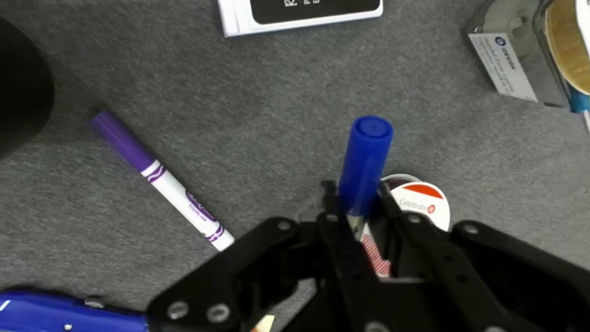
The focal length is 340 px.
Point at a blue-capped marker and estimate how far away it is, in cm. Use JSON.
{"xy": [371, 130], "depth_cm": 13.5}
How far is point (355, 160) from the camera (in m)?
0.141
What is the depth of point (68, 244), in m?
0.241
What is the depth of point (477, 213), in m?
0.394
